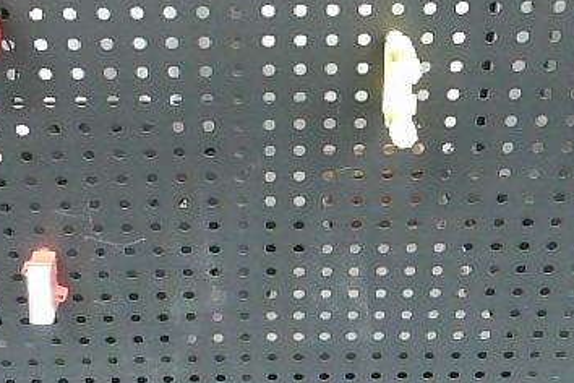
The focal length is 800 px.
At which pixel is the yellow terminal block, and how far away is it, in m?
(399, 101), 0.367 m
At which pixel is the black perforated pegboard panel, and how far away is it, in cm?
(143, 96), 40.4 cm
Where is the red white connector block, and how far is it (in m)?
(46, 291), 0.437 m
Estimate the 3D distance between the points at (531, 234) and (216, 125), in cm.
18.8
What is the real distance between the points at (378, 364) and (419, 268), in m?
0.075
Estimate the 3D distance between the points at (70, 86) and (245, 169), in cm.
10.1
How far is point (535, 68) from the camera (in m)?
0.406
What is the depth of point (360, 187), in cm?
43.2
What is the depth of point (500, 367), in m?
0.489
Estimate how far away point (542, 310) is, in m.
0.472
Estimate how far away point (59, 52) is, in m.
0.391
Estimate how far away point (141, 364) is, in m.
0.483
